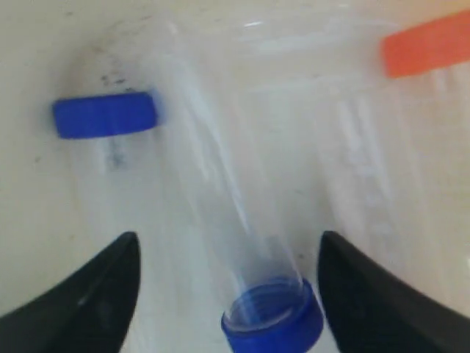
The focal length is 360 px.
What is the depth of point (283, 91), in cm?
12.1
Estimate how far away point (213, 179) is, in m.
0.128
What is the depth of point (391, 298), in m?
0.077
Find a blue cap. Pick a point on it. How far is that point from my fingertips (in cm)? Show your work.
Where the fingertips would meet: pixel (232, 256), depth ≈ 12.0 cm
Blue cap: pixel (126, 113), depth ≈ 12.2 cm
Forward = object depth - fingertip depth = 12.2 - 12.0 = 0.2 cm
Right of the fingertips ≈ -3.5 cm
Down from the fingertips ≈ -4.8 cm
Distance = sqrt(forward^2 + right^2 + down^2) = sqrt(0.2^2 + (-3.5)^2 + (-4.8)^2) = 5.9 cm
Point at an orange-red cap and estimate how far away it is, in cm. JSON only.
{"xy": [404, 59], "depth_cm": 11.2}
